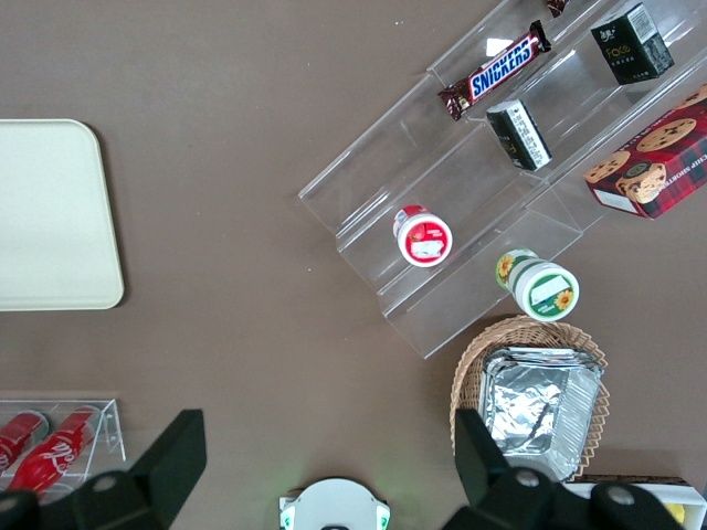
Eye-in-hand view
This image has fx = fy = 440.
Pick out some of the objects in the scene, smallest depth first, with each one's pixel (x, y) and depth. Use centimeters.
1. white cup with red label: [546, 290]; 37.8 cm
2. white cup with red label: [424, 240]; 39.6 cm
3. chocolate candy bar: [518, 134]; 43.8 cm
4. chocolate candy bar: [461, 95]; 49.3 cm
5. clear plastic bin: [415, 152]; 57.9 cm
6. wicker basket: [520, 330]; 64.8 cm
7. silver foil package: [536, 404]; 65.0 cm
8. white robot device: [336, 504]; 70.0 cm

